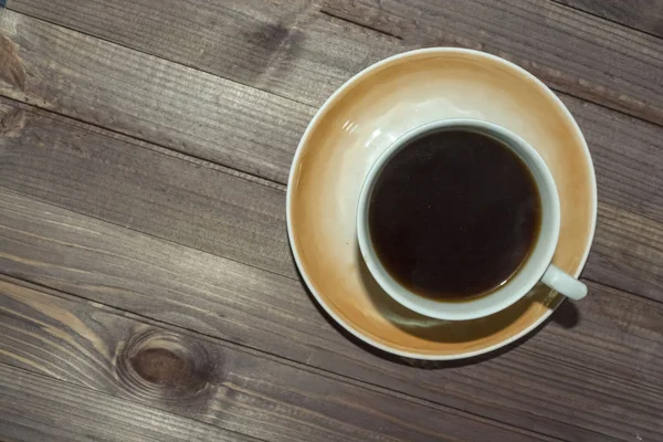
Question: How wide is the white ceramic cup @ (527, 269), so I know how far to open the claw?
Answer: roughly 3.5 inches

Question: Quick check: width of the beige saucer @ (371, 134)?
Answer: roughly 5.8 inches

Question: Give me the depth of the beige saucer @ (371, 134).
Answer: roughly 19.4 inches

